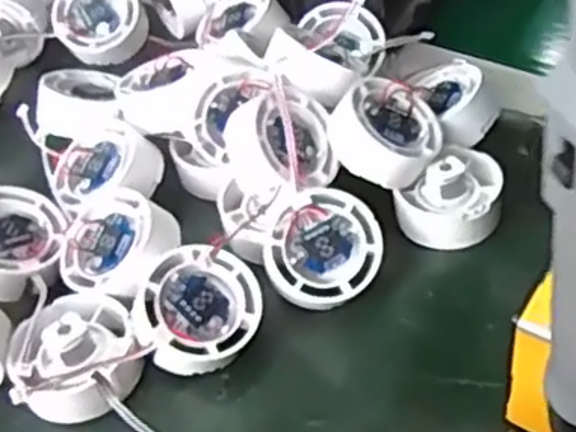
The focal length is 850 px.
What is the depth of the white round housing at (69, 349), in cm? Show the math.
Opposite edges: (7, 360), (144, 360)
Physical size: about 6.2 cm
Size in the image = 144 - 7 = 137 px
Depth = focal length * physical size / size in the image = 850 * 6.2 / 137 = 38.5 cm
